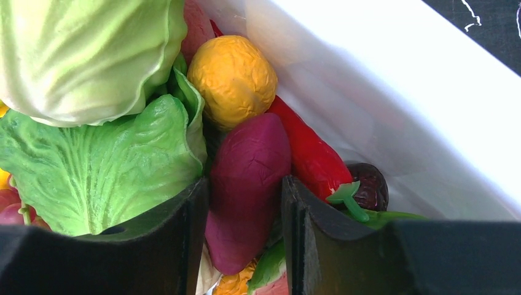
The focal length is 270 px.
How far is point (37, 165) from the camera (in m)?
0.145
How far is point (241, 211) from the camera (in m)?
0.137
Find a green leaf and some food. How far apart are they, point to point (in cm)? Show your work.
Green leaf: at (96, 173), depth ≈ 13.3 cm
Food: at (252, 164), depth ≈ 13.2 cm
Difference in the image plane ≈ 7.9 cm
Depth difference = 13.3 - 13.2 = 0.1 cm
Distance = √(difference in the image plane² + depth difference²) = √(7.9² + 0.1²) = 7.9 cm
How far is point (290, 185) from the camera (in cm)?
12.3
